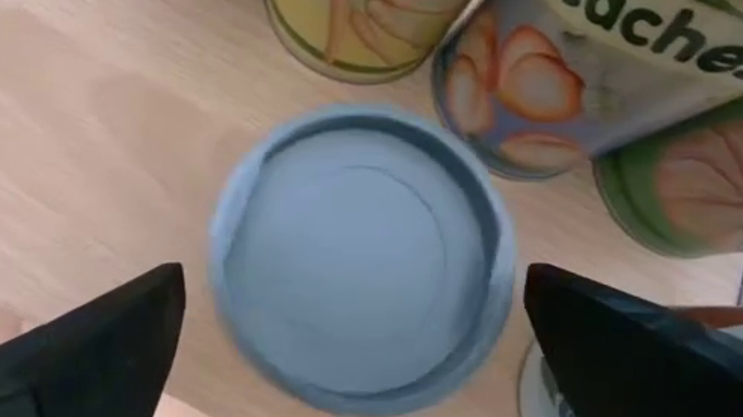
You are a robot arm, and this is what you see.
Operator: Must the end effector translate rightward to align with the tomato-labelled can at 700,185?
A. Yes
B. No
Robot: A.
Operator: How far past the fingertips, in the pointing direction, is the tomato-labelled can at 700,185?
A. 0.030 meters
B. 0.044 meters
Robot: B.
